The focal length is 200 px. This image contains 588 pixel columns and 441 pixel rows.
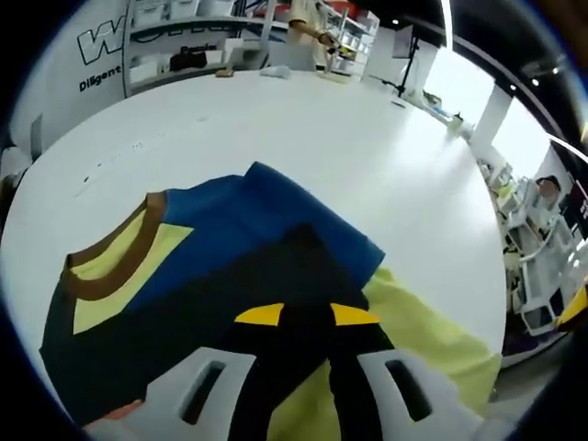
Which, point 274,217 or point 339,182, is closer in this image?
point 274,217

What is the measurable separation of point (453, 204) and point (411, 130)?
37.7cm

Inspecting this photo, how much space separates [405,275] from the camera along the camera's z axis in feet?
0.512

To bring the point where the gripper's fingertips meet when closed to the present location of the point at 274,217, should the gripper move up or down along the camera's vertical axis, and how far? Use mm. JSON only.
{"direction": "up", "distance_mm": 53}

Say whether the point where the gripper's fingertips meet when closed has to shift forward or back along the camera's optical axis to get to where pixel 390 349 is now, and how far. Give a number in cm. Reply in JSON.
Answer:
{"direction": "back", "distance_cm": 6.4}

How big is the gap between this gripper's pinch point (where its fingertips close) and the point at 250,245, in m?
0.048

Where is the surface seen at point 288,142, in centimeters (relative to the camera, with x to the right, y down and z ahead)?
(-1.5, -11.1, 26.5)

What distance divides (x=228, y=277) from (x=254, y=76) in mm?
827

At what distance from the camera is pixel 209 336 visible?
0.094m

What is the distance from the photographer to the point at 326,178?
22.4 centimetres

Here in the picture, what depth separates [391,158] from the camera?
30.8cm

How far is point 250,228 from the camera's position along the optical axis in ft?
0.489

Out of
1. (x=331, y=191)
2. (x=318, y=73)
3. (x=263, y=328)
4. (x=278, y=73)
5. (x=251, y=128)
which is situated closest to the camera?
(x=263, y=328)

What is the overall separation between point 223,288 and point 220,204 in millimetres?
75

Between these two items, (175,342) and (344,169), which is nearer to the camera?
(175,342)

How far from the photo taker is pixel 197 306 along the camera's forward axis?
104 millimetres

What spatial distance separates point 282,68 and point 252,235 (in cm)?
83.3

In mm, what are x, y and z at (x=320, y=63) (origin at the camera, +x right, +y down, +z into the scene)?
(161, -1168, 1104)

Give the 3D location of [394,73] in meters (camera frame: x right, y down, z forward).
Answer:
(2.145, -3.272, 3.041)

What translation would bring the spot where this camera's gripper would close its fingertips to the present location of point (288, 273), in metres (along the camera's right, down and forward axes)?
(-0.005, -0.014, 0.006)

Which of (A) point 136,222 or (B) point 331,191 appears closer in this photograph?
(A) point 136,222

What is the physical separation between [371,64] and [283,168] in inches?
197.48

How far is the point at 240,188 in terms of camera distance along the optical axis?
0.562 feet

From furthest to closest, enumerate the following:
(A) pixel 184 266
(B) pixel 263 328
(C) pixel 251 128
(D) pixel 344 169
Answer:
(C) pixel 251 128
(D) pixel 344 169
(A) pixel 184 266
(B) pixel 263 328

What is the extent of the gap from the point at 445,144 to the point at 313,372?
834 millimetres

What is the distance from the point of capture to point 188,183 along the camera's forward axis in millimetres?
180

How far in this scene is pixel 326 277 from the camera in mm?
133
